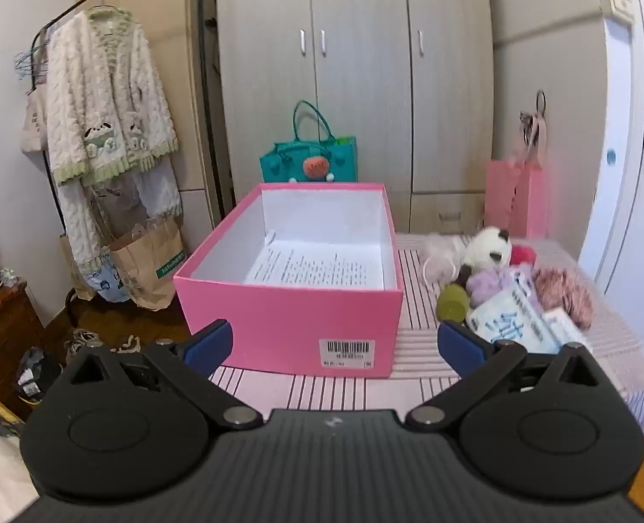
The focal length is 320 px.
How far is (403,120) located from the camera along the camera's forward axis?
1087 millimetres

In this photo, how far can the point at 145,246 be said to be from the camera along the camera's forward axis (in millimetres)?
1132

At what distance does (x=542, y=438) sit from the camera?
0.144 feet

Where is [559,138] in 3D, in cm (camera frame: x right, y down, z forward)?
(66.4, -33.9, 66.6)

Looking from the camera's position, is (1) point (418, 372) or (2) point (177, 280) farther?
(1) point (418, 372)

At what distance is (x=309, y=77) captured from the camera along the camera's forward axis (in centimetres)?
101.4

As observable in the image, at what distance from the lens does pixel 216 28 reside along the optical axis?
100.6 centimetres

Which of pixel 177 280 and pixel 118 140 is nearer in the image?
pixel 177 280

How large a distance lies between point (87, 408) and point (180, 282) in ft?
0.774

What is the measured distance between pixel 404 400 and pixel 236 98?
3.722ft

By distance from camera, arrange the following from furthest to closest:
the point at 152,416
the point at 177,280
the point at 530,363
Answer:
the point at 177,280, the point at 530,363, the point at 152,416

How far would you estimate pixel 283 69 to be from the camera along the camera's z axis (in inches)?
39.26

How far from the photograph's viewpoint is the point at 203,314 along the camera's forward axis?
288 mm

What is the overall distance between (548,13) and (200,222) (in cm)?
160.8

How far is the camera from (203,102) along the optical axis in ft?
3.906

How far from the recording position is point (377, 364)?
0.291 m

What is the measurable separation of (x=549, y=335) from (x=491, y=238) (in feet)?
0.652

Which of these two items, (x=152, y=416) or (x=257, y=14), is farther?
(x=257, y=14)

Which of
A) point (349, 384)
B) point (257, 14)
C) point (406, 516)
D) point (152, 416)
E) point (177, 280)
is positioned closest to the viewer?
point (406, 516)

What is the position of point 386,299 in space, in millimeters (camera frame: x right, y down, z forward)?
(51, 30, 250)

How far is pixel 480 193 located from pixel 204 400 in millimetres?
1386

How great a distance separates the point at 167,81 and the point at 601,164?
1.531 m

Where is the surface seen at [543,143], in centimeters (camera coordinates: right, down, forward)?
(66.1, -34.8, 74.2)
